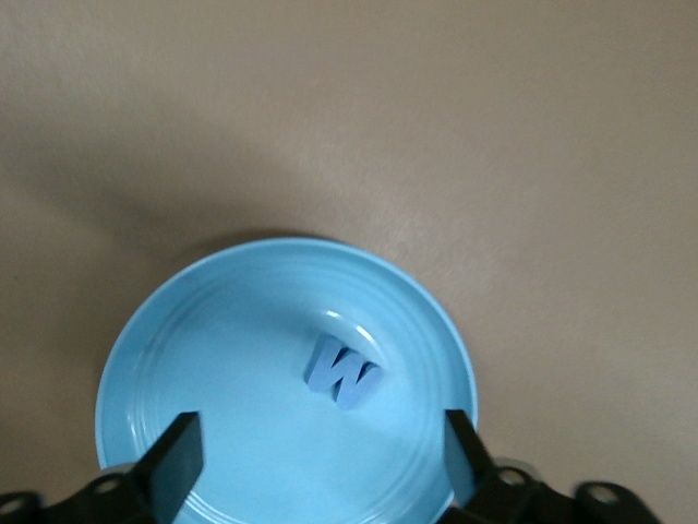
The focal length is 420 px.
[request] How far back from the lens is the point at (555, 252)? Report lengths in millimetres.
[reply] 254 millimetres.
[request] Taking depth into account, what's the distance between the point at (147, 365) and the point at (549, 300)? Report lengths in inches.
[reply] 9.1 inches.
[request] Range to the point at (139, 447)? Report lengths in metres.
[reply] 0.222 metres.
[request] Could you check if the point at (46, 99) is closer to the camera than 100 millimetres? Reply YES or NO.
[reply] NO.
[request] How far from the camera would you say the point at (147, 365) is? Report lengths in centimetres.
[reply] 21.9 centimetres.
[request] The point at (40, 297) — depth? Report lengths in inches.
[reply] 8.7 inches.
